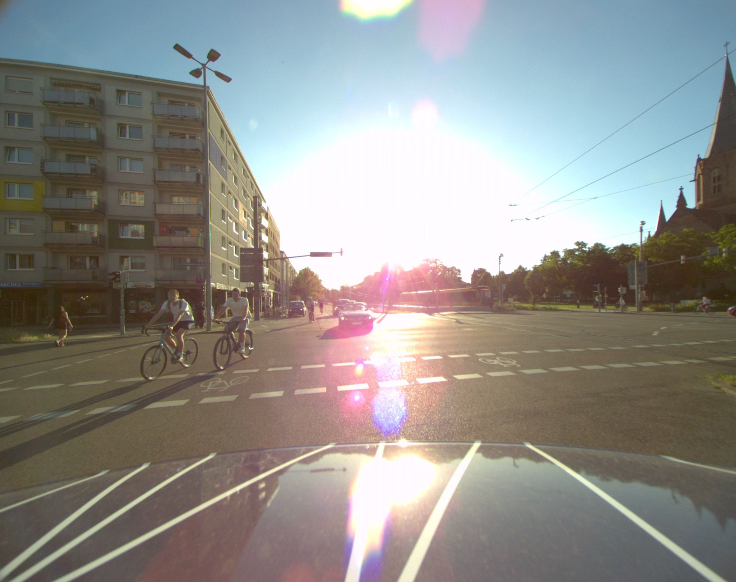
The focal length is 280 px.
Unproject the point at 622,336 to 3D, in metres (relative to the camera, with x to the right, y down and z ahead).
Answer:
(9.93, 1.77, 10.37)

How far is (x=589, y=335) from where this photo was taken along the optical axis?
10885mm

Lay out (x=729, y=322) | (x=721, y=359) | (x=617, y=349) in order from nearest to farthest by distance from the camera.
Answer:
(x=721, y=359) → (x=617, y=349) → (x=729, y=322)

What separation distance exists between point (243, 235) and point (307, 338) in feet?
101

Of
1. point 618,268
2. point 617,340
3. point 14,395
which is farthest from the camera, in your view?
point 618,268

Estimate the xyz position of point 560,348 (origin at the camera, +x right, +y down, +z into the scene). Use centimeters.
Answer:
(589, 177, 821)

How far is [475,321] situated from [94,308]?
33.5 m

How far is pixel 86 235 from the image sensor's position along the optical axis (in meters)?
23.9

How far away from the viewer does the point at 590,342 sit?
368 inches

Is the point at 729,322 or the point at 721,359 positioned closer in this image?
the point at 721,359

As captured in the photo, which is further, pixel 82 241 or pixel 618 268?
pixel 618 268

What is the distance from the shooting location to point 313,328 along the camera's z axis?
17059 mm

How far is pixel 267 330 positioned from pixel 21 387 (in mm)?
10271

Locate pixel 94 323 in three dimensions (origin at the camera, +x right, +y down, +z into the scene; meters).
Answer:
(-24.47, 2.97, 26.74)

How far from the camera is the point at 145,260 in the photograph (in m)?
25.4

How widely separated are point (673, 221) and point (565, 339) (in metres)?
99.5

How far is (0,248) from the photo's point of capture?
2377cm

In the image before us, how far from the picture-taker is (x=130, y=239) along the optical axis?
25217 mm

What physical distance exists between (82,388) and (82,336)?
1428cm

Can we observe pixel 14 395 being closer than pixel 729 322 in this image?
Yes

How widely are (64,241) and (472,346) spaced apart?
3163 centimetres

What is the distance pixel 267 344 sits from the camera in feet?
34.8

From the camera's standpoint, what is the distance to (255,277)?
2690 cm
